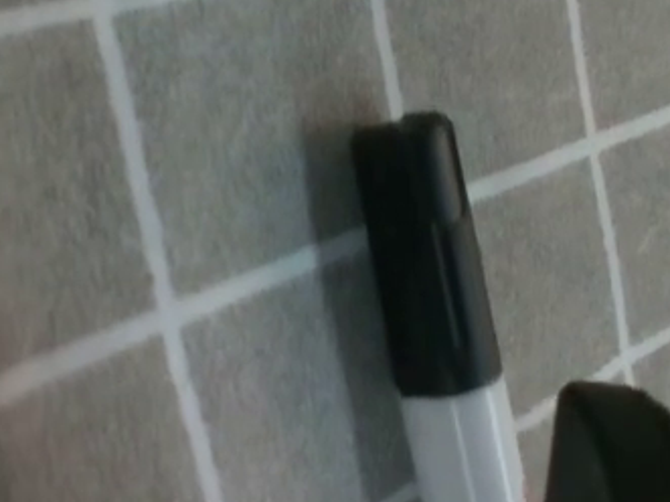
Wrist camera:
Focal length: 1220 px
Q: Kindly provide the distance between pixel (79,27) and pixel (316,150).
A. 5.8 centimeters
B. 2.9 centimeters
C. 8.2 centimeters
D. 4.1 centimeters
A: D. 4.1 centimeters
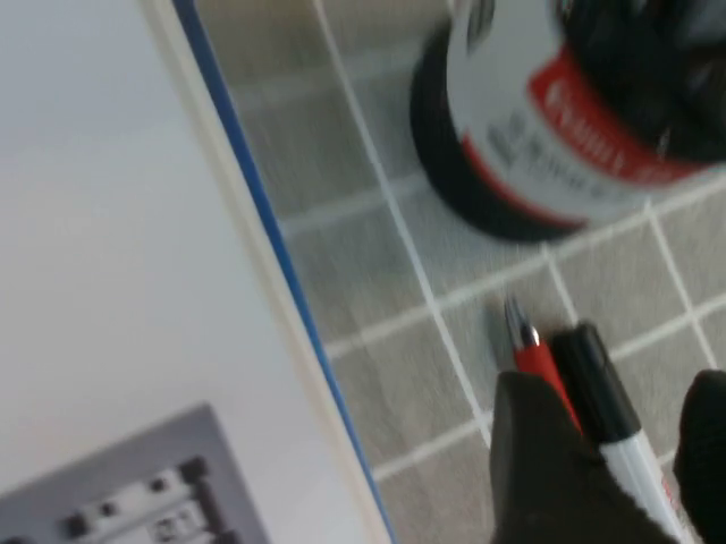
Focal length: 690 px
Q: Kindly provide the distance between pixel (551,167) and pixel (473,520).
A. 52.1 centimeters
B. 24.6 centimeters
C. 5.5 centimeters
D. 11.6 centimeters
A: D. 11.6 centimeters
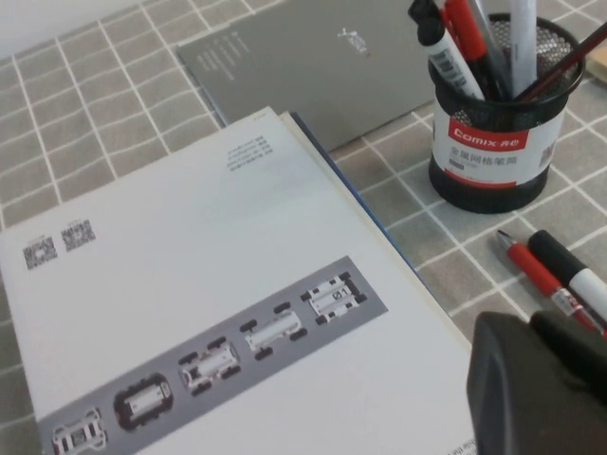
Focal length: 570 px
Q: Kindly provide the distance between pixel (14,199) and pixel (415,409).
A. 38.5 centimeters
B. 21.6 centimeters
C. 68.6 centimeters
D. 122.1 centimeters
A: A. 38.5 centimeters
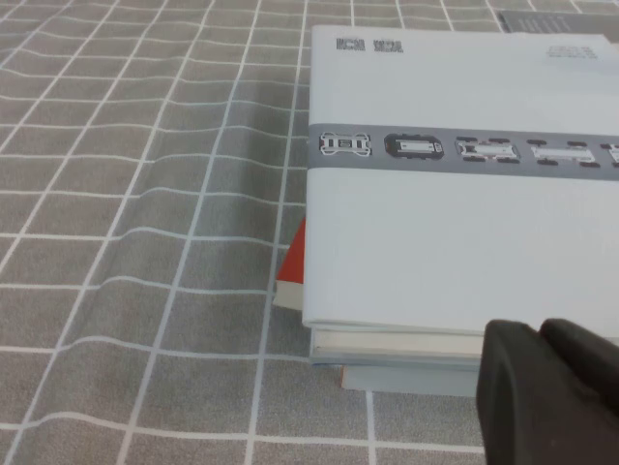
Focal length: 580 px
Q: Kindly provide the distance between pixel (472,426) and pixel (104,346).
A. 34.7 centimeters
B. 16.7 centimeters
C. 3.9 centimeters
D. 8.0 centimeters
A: B. 16.7 centimeters
